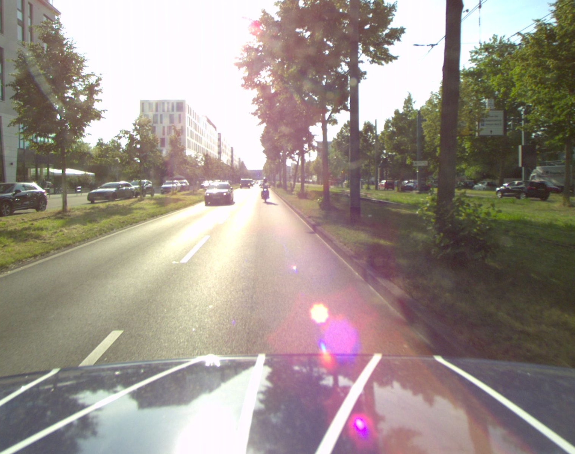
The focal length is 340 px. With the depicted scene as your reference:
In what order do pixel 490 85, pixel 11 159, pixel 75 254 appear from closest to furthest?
1. pixel 75 254
2. pixel 11 159
3. pixel 490 85

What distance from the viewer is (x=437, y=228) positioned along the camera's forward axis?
218 inches

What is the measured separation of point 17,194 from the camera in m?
14.4

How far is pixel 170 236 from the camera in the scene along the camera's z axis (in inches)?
404

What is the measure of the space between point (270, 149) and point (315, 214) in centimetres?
3131

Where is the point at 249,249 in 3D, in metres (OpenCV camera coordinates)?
(-0.95, 0.52, 8.26)

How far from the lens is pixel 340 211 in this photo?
15498 mm

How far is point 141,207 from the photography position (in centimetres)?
1969

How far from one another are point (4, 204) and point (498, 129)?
116 feet

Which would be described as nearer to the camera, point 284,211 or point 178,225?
point 178,225

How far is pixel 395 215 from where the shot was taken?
14.5 metres

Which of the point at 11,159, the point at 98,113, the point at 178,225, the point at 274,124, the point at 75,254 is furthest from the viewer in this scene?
the point at 11,159

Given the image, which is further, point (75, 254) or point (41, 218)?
point (41, 218)

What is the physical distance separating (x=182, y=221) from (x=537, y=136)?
42.5 m

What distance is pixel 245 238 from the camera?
32.4 feet

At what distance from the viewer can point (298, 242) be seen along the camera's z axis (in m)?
9.13

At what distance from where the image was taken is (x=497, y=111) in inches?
1188

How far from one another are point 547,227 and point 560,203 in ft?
27.0

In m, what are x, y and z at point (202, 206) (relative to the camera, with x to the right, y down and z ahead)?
(-5.67, -1.37, 22.21)

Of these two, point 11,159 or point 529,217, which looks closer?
point 529,217

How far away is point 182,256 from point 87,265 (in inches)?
75.7

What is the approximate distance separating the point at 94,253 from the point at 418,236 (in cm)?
808

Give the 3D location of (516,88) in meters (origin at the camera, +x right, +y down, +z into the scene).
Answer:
(20.80, -12.76, 31.75)
